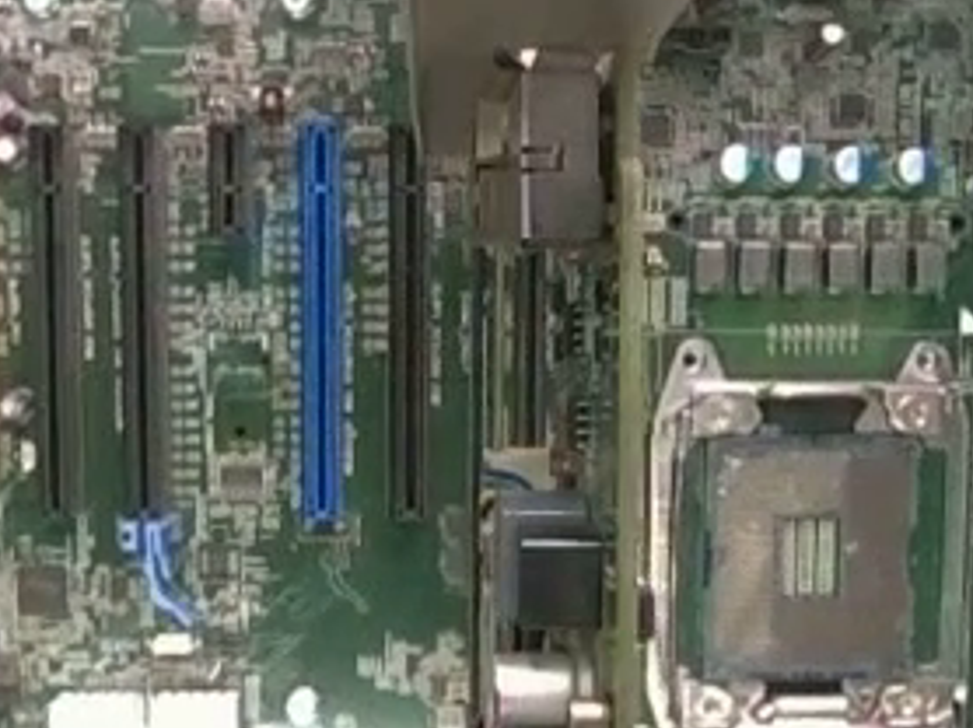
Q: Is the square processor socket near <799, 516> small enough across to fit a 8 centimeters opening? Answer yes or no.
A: Yes
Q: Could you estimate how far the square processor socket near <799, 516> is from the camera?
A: I'd estimate 0.327 meters.
